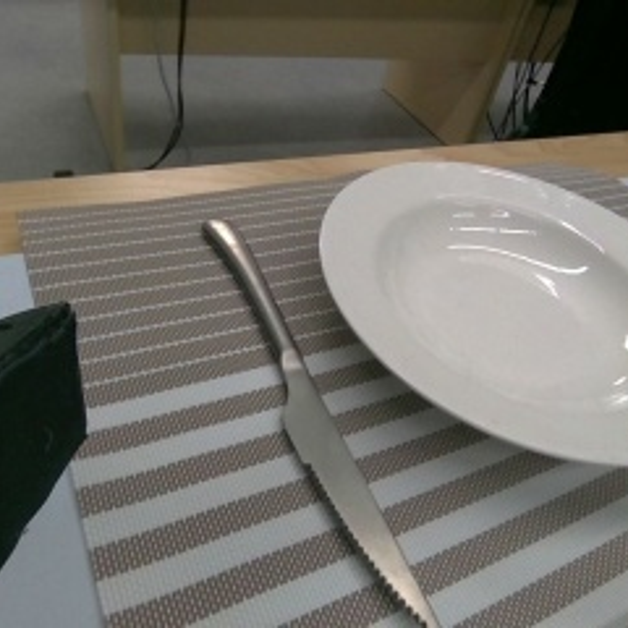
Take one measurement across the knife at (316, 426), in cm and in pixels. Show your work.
Physical size ≈ 1.9 cm
Edge pixels: (291, 439), (331, 419)
Size in the image = sqrt((331 - 291)^2 + (439 - 419)^2) = 45 px
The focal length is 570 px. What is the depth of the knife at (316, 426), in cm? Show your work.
Depth = focal length * physical size / size in the image = 570 * 1.9 / 45 = 24.1 cm
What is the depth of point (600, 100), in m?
1.409
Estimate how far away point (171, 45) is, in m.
1.296
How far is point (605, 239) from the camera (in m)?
0.333
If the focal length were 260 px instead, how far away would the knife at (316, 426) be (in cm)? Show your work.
Depth = focal length * physical size / size in the image = 260 * 1.9 / 45 = 11.0 cm
